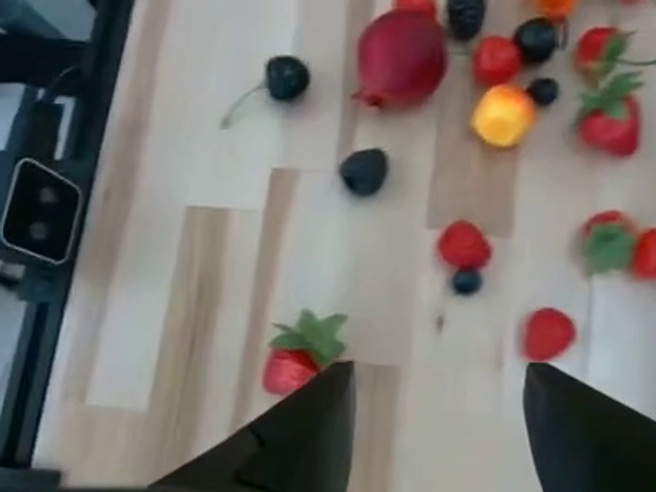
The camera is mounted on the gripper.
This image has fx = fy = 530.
Would a ruler show the red strawberry at (464, 248) as wider than 3.7cm?

no

dist the blueberry at (467, 280) to the red strawberry at (464, 248)? (in cm) Just the number.

1.7

how far away is the red strawberry at (464, 248) from the camera in this shot
(in cm) Just the number.

26.0

